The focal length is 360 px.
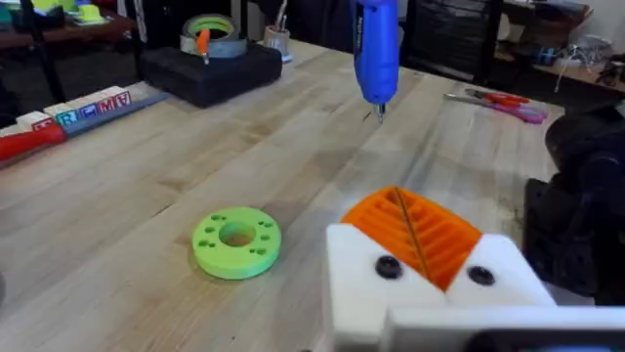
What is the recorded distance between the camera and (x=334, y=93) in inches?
29.38

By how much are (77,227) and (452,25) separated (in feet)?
5.653

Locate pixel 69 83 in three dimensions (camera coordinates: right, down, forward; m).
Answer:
(-1.769, -0.707, 2.619)

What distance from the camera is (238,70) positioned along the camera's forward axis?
2.161ft

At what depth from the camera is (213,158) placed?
0.509 metres

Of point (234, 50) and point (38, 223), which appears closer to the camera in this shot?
point (38, 223)

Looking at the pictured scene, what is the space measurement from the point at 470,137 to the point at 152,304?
1.875ft

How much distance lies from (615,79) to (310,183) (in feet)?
5.933

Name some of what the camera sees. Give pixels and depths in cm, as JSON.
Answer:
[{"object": "screwdriver", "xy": [376, 49], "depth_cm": 33.1}]

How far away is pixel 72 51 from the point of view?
3.163 meters

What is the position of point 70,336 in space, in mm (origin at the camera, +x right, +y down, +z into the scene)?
(-192, 126, 286)

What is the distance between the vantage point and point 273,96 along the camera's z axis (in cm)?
70.7

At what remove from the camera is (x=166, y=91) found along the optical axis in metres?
0.661

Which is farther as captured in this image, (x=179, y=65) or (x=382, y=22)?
(x=179, y=65)

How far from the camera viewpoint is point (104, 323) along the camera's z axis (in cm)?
29.7

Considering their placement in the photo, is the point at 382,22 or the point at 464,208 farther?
the point at 464,208

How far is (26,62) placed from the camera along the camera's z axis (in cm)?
286.6

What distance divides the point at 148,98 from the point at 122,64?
2.840 meters
